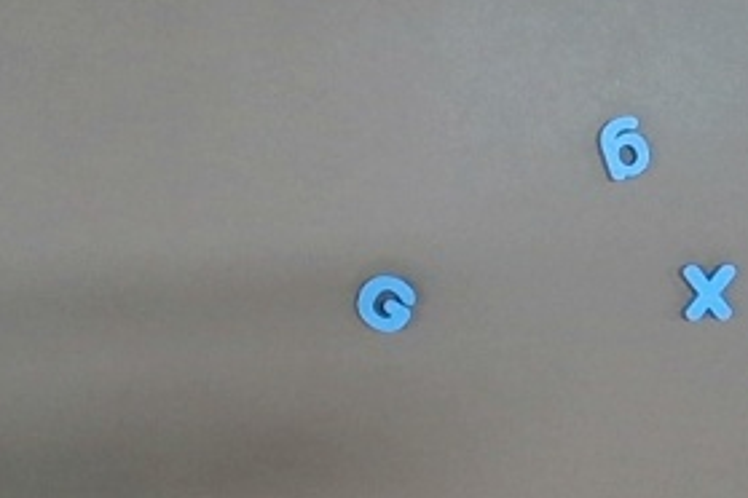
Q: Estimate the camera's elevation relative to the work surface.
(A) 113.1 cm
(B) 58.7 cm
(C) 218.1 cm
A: B
